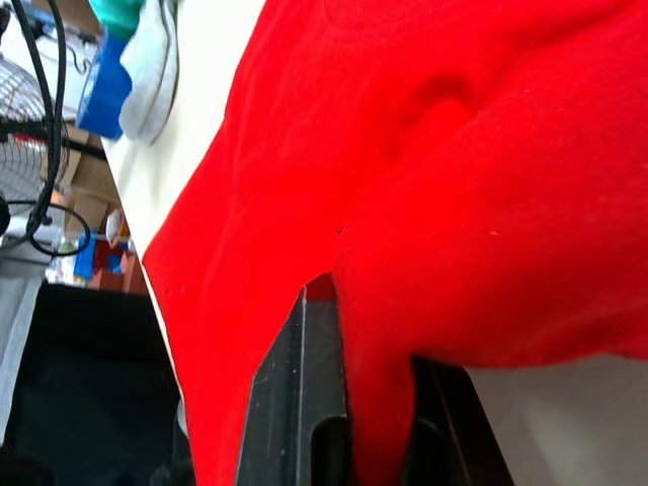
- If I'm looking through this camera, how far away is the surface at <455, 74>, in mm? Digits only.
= 86
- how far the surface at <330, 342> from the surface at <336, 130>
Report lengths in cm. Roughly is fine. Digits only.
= 8
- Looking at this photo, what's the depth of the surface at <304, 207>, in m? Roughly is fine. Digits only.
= 0.13
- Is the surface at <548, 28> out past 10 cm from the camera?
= no
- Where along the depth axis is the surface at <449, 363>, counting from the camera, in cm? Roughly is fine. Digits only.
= 7
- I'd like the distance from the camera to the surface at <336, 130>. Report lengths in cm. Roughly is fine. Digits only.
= 12
